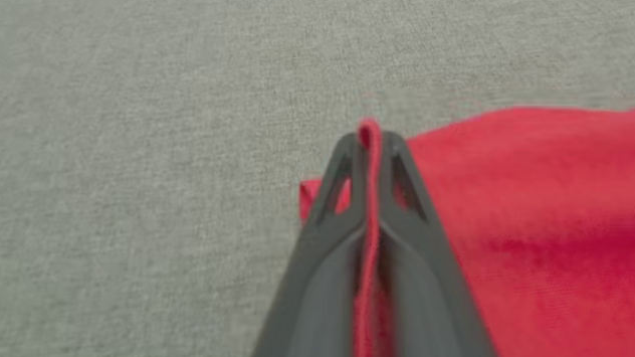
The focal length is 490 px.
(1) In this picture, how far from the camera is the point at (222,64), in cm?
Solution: About 21.5 cm from the camera.
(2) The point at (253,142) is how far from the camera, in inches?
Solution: Estimated at 7.1 in.
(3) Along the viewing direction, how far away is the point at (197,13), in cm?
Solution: 25.2 cm, roughly.
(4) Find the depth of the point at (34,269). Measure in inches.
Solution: It's roughly 6.3 in from the lens.
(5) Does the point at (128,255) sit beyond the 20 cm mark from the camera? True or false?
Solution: False
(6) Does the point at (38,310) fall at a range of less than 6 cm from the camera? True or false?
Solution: False
